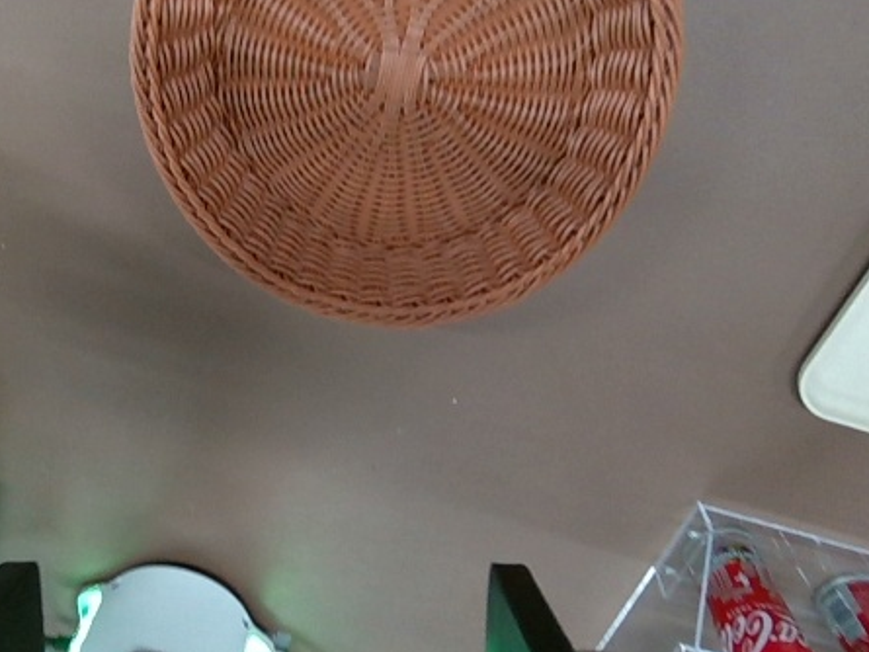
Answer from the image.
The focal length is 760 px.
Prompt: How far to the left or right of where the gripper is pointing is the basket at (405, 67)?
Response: It's 0.060 meters to the right.

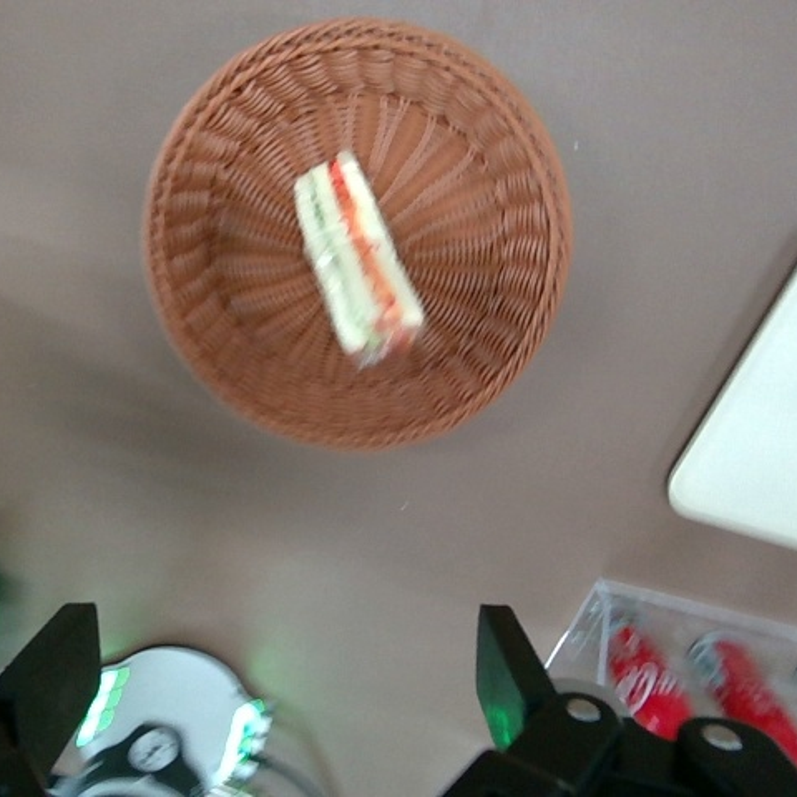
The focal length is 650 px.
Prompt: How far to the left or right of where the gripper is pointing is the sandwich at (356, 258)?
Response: It's 0.023 meters to the right.

